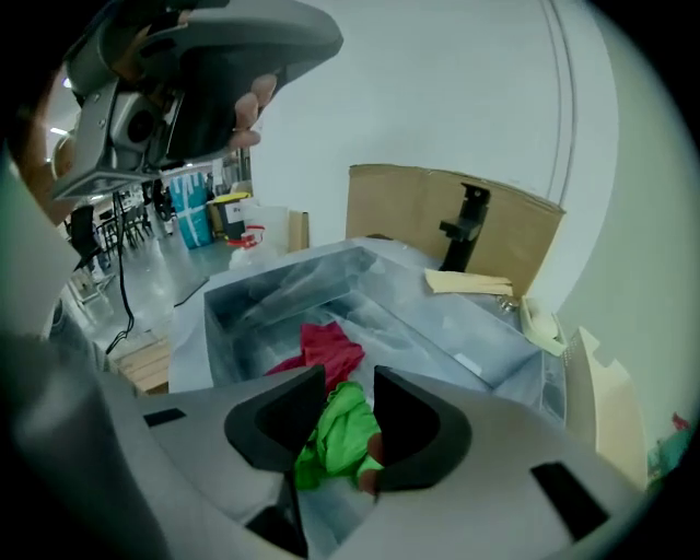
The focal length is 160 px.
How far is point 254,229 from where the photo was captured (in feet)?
2.37

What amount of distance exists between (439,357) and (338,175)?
0.70 meters

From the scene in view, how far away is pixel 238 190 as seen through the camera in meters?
1.88

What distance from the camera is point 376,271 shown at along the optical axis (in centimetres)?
38.3

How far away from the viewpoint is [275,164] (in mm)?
1019

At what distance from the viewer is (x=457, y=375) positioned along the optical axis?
261 mm

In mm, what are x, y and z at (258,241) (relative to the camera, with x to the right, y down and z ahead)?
(-451, -199, 716)

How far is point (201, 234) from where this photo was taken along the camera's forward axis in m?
1.56

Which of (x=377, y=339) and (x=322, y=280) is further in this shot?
(x=322, y=280)

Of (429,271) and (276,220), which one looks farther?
(276,220)

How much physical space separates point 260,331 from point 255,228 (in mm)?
639

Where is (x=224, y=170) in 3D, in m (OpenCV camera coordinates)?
(-3.222, -2.841, 3.039)

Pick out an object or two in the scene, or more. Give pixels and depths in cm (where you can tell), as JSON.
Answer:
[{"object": "red towel", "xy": [328, 348], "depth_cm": 26.6}, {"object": "green towel", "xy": [340, 438]}]

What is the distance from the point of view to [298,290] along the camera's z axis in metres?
0.33

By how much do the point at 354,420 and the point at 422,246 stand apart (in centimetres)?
40.9

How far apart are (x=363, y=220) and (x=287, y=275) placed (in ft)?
1.21

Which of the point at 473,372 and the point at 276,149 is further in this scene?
the point at 276,149

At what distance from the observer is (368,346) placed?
0.31 m
